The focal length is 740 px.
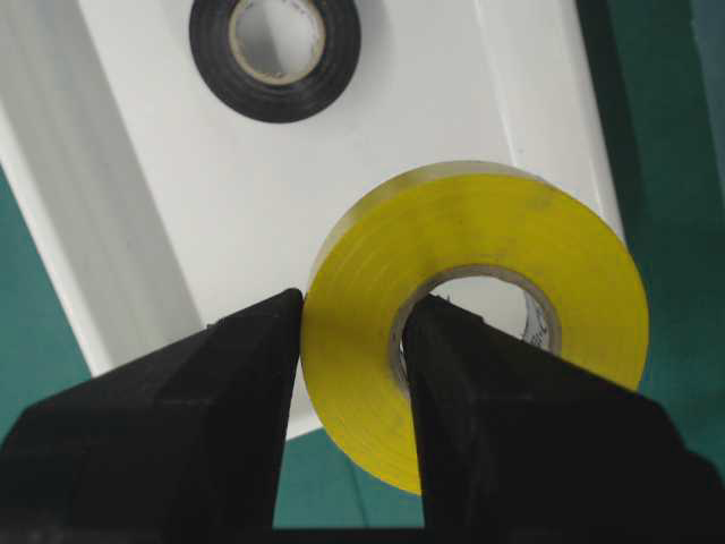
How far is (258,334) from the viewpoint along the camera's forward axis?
0.121 m

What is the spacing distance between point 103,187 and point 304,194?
0.273ft

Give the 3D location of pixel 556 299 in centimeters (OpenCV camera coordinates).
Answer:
(3.8, 0.3, 14.0)

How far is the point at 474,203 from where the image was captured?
5.19 inches

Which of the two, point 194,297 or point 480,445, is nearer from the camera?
point 480,445

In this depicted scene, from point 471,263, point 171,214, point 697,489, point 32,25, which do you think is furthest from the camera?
point 171,214

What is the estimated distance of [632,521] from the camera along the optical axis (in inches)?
2.94

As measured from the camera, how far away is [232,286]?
1.066ft

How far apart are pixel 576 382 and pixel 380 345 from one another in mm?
54

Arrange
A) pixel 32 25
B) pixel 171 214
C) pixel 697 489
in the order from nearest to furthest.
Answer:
pixel 697 489 → pixel 32 25 → pixel 171 214

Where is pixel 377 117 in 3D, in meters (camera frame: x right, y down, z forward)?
(0.008, -0.072, 0.318)

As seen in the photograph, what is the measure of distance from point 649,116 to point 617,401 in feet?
0.974

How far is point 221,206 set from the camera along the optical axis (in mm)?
315

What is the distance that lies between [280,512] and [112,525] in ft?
0.973

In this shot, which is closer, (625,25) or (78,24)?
(78,24)

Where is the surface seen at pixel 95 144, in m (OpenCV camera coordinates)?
(-0.107, -0.056, 0.299)

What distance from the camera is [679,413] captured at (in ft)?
1.297

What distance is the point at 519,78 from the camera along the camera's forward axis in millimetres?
314

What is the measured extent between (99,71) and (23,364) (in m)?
0.129

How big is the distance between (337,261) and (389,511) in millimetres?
264

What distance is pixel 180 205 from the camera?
0.312 meters

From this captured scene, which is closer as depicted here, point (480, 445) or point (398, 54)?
point (480, 445)

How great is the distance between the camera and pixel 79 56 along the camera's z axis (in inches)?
11.43
